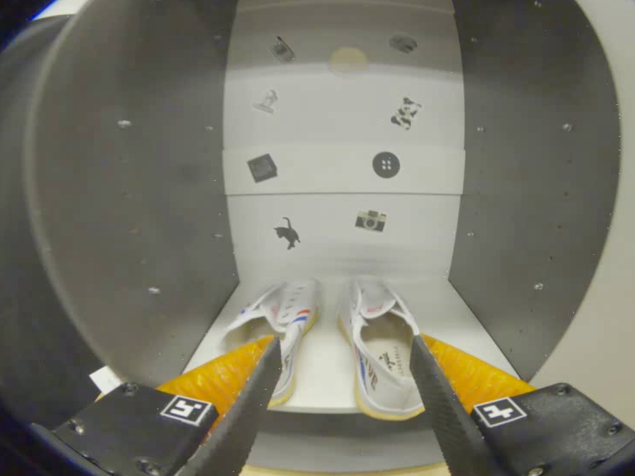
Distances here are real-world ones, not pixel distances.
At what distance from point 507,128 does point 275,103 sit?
30.5 centimetres

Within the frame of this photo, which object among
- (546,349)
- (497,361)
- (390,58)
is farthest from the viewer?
(390,58)

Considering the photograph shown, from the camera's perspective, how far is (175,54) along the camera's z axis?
8.02 inches

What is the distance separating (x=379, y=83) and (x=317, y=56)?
10.3 cm

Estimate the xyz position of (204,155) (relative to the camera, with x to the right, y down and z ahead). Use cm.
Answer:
(-14.3, -11.8, 32.1)

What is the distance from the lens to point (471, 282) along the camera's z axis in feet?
1.142

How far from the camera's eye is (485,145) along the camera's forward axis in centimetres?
29.7

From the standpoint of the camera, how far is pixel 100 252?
15.8 centimetres

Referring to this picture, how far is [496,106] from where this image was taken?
0.822ft

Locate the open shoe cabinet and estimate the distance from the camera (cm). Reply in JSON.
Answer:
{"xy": [128, 177], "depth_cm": 18.7}

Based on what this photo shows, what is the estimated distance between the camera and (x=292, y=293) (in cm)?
33.6

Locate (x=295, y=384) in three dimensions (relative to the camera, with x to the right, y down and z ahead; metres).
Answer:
(-0.024, 0.161, 0.238)

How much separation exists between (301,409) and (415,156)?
0.382 m

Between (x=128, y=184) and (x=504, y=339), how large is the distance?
1.343 feet

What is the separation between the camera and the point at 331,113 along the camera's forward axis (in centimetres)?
35.9

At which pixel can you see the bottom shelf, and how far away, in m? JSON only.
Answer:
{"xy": [464, 307], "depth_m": 0.352}

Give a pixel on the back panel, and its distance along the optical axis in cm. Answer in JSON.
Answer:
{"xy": [339, 134], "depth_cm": 36.8}

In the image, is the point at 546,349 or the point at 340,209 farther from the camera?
the point at 340,209

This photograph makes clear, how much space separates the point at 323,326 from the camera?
0.336m
